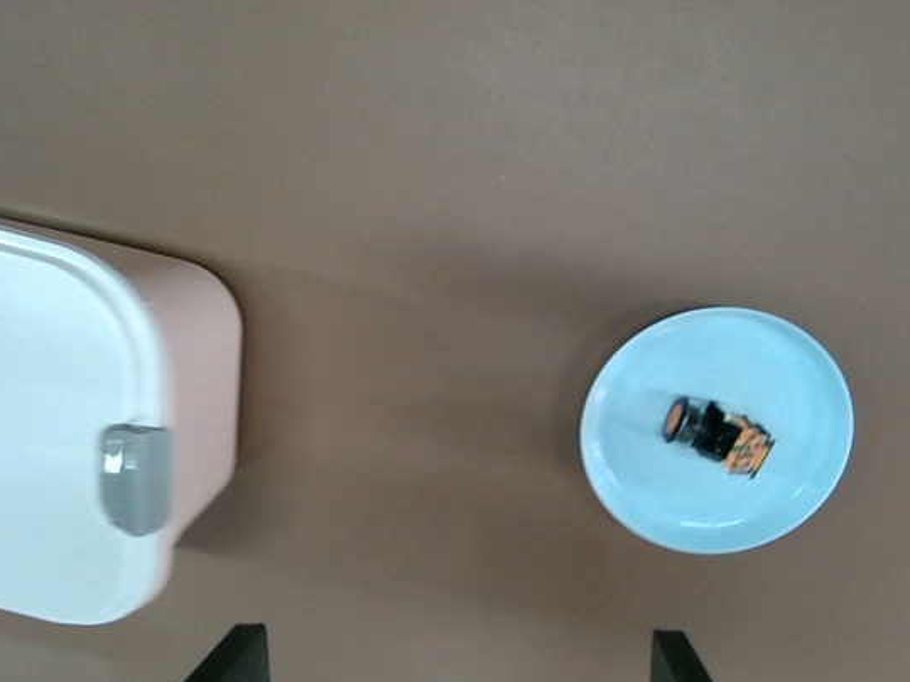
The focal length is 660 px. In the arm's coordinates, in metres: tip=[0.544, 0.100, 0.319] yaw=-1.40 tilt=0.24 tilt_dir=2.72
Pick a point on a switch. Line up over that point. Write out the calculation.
Switch: pixel (718, 433)
Going straight down, the gripper lands at: (550, 352)
Error right in the image ≈ 0.117 m
Error up in the image ≈ -0.047 m
Image right, in the arm's axes = (cos(yaw), sin(yaw)) = (cos(-1.40), sin(-1.40)) = (0.170, -0.985)
Image up, in the arm's axes = (-sin(yaw), cos(yaw)) = (0.985, 0.170)
Move = error right × image right + error up × image up = 0.117 × (0.170, -0.985) + (-0.047) × (0.985, 0.170) = (-0.026, -0.123) m
Target = tip + move = (0.544, 0.100) + (-0.026, -0.123) = (0.518, -0.023) m
Length of the move = √((-0.026)² + (-0.123)²) = 0.126 m
Lined up to begin with (within 0.02 m)? 0.126 ≥ 0.02, so no
